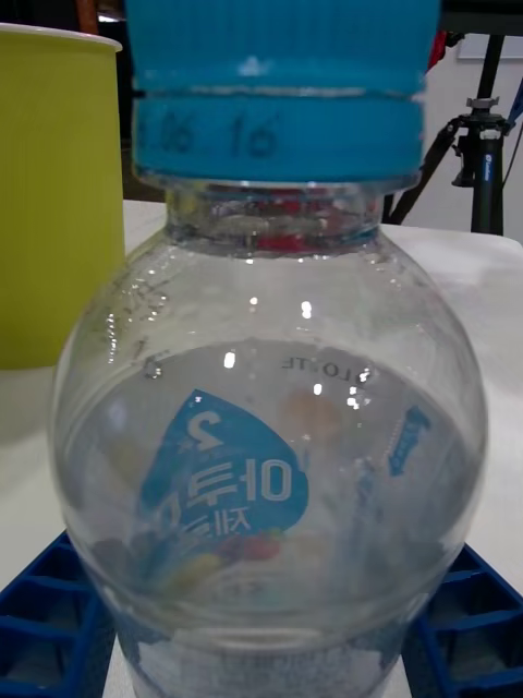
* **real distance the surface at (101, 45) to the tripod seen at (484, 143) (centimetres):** 95.6
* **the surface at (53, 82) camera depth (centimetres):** 25.9
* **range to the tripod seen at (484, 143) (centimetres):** 96.1
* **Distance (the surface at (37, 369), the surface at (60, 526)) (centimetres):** 16.4
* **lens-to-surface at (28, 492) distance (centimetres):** 24.1
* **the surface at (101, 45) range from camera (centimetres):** 27.8
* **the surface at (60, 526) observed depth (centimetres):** 22.4
